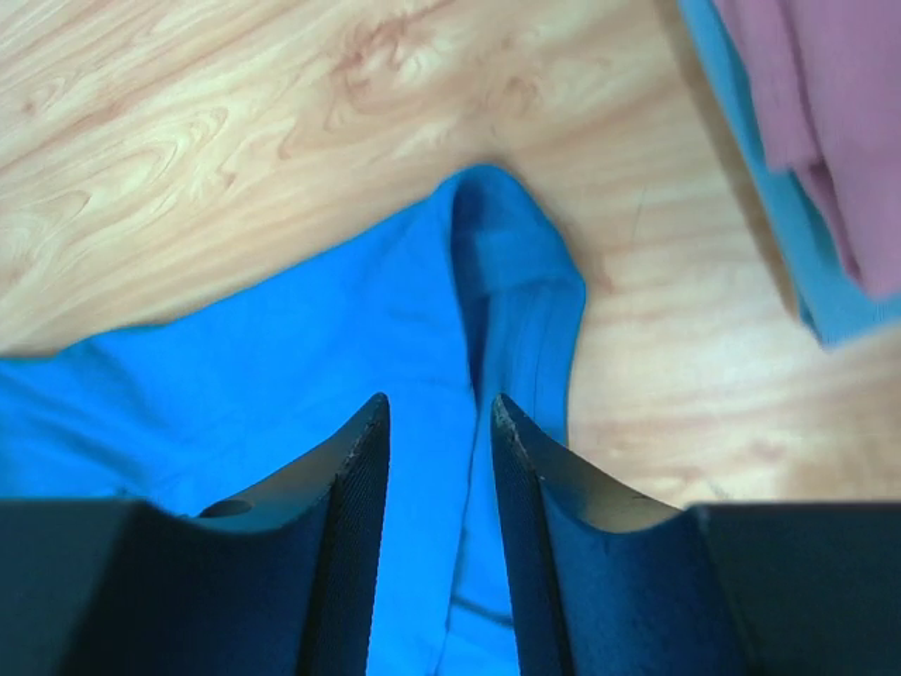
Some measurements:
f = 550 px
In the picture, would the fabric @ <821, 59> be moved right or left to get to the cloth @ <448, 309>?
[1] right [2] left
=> 2
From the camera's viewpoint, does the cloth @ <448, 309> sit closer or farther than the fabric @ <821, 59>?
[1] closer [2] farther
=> 2
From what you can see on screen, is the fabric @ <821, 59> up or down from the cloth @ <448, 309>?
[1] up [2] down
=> 1
